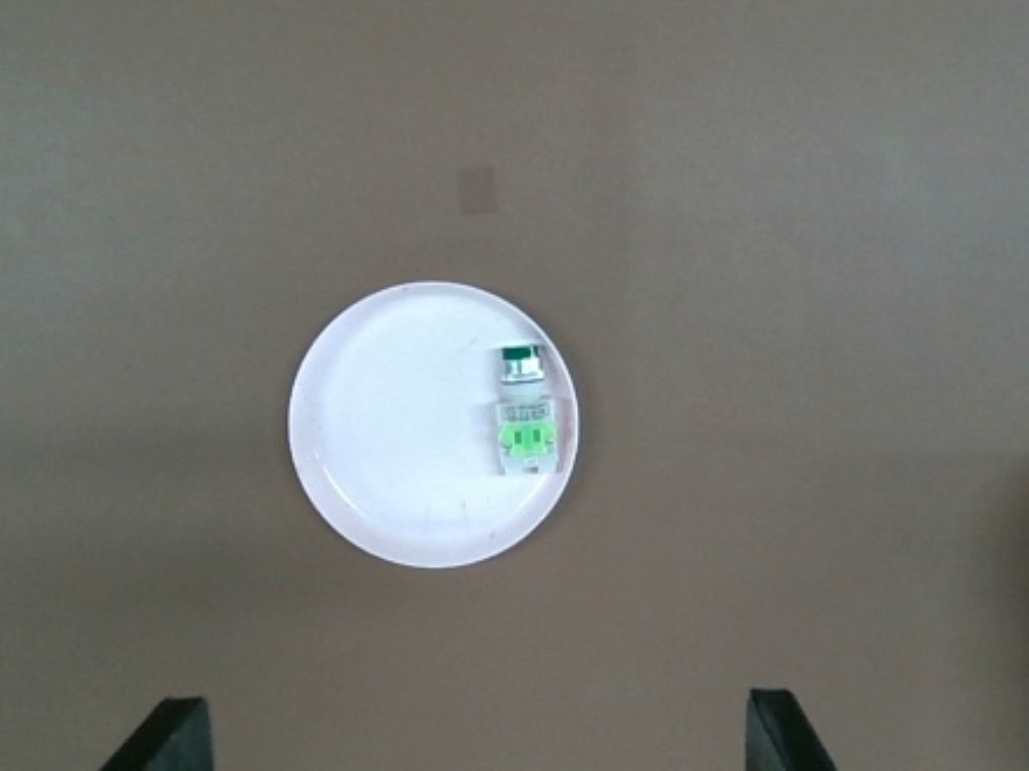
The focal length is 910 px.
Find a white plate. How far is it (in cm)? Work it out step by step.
Location: (398, 381)
Edges: (288, 425), (576, 425)
Apparent span = 576 − 288 = 288 px
Actual span ≈ 18.5 cm
Distance = focal length × actual span ÷ apparent span = 910 × 18.5 ÷ 288 = 58.5 cm
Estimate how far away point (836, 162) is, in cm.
58.9
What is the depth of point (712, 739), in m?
0.619
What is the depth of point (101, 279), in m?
0.582
